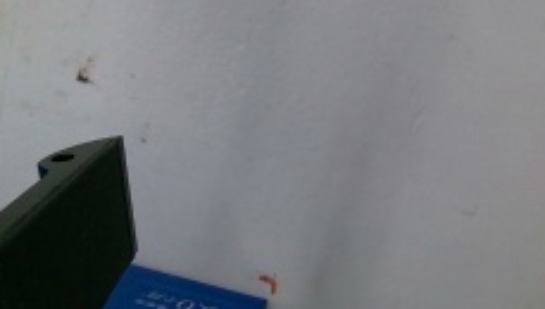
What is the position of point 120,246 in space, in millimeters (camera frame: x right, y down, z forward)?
(-29, 18, 103)

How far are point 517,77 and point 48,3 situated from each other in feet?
0.743

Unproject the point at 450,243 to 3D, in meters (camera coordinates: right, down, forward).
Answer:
(0.085, 0.042, 0.239)

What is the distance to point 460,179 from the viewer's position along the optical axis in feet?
0.770

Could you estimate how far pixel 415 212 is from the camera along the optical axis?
24.0 cm

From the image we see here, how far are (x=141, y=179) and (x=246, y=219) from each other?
2.20 inches

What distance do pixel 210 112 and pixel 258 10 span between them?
0.054m

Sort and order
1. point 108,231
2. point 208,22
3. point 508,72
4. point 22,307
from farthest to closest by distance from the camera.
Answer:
point 208,22
point 508,72
point 108,231
point 22,307

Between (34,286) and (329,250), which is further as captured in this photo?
(329,250)

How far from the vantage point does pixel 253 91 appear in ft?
0.813

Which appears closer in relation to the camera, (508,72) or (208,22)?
(508,72)

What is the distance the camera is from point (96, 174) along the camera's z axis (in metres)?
0.094

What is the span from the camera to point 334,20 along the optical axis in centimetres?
23.8

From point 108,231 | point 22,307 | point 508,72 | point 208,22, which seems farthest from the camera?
point 208,22

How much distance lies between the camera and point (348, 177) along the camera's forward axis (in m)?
0.244

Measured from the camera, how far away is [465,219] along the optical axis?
0.236 m

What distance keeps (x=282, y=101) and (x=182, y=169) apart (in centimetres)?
6.0

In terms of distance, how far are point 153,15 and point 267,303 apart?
150 mm

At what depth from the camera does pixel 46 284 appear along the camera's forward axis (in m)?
0.078

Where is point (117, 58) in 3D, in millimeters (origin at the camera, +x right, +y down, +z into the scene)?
(-74, -47, 258)

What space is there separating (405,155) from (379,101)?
2.8 centimetres

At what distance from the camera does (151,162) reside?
10.25 inches

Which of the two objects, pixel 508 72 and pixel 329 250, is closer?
pixel 508 72
